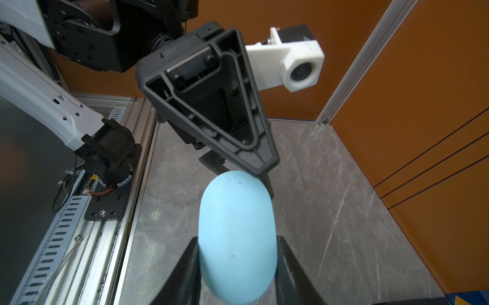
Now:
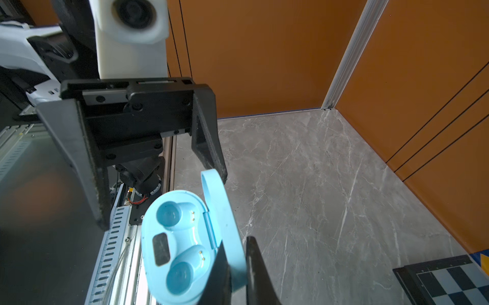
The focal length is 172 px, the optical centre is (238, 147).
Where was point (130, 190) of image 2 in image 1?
[93, 177]
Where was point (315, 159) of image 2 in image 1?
[306, 173]
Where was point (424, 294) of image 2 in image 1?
out of view
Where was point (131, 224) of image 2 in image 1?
[87, 219]
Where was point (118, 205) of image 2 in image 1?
[75, 193]
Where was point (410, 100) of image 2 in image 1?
[407, 129]
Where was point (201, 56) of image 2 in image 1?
hidden
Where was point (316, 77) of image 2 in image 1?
[316, 89]
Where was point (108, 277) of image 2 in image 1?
[42, 284]
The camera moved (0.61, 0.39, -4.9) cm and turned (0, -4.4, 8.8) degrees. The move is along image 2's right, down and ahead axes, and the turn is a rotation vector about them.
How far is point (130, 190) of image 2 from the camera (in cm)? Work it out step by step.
In image 1: (93, 177)
Lens distortion: small
Without the rotation = (93, 177) rotated by (0, 4.4, -8.8) degrees = (120, 195)
Shift in x = 120 − 130 = -10 px
Pixels from centre = 120 − 238 = -118 px
Depth = (focal length × move right − pixels from centre × move ahead) / shift = (172 × 0.61 − (-118) × (-4.9)) / (-10) = (104.92 − 578.2) / (-10) = -473.28 / (-10) = 47.3 cm
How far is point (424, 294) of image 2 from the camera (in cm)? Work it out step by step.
In image 1: out of view, so can't triangulate
Depth ≈ 33.1 cm
